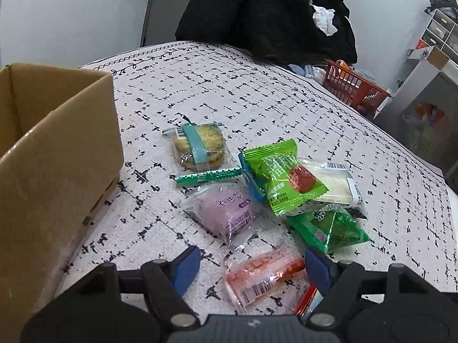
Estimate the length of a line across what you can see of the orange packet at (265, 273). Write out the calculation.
Actual size ≈ 2.4 cm
Endpoints: (254, 256), (275, 287)
Apparent size = sqrt((275 - 254)^2 + (287 - 256)^2) = 37 px
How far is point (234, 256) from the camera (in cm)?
15.8
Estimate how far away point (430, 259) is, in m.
0.21
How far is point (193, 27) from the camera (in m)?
0.40
